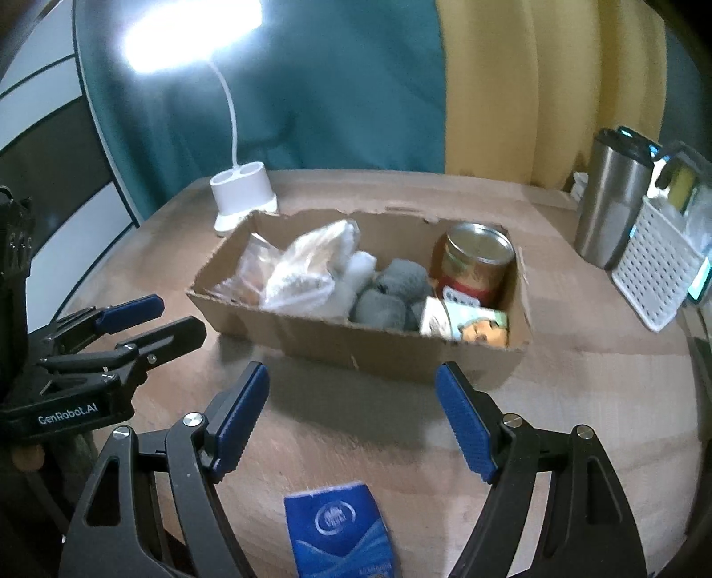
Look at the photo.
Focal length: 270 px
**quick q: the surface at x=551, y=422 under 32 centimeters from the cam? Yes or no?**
yes

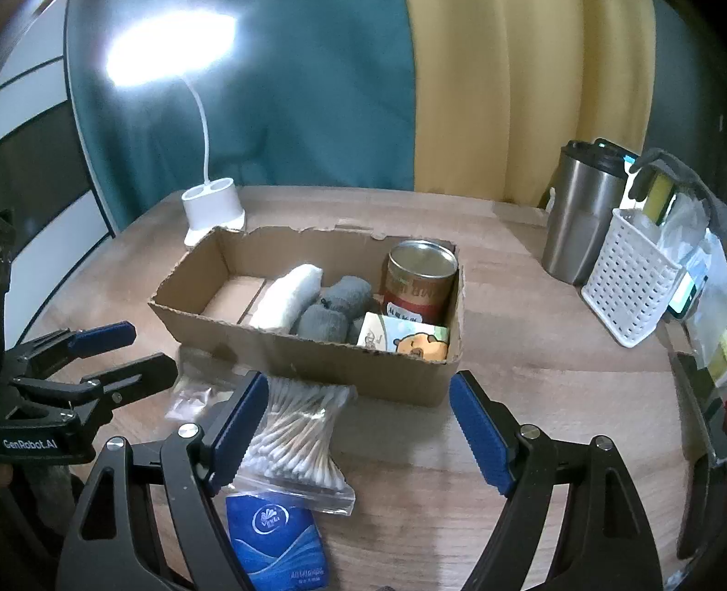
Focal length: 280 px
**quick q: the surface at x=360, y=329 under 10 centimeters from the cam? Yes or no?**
no

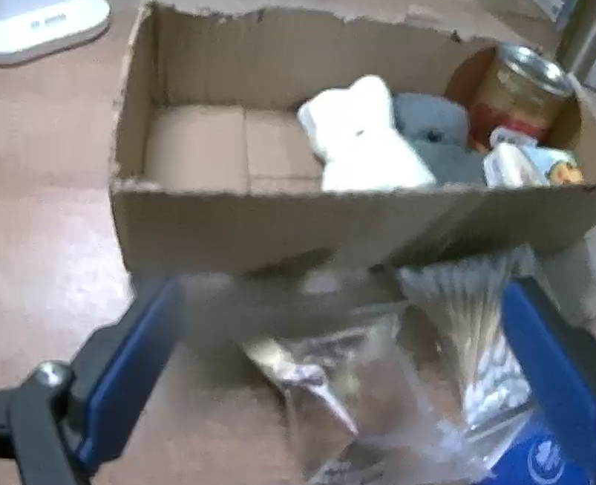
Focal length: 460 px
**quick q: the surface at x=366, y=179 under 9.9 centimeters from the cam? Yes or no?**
no

